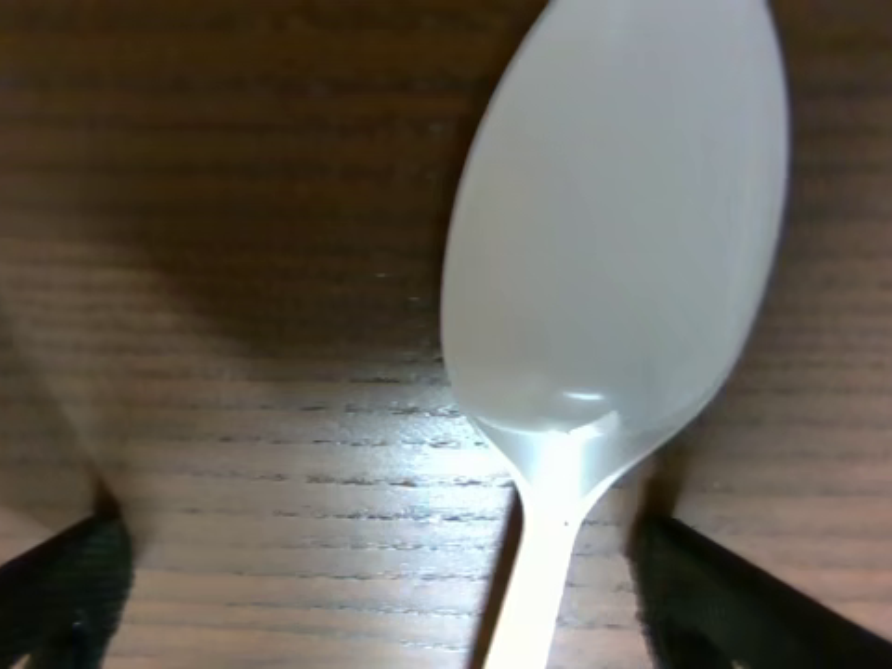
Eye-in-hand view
In this image, the white spoon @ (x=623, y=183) sits on the gripper's right.
The Euclidean distance from the gripper fingertips to the spoon handle is 1.3 inches.
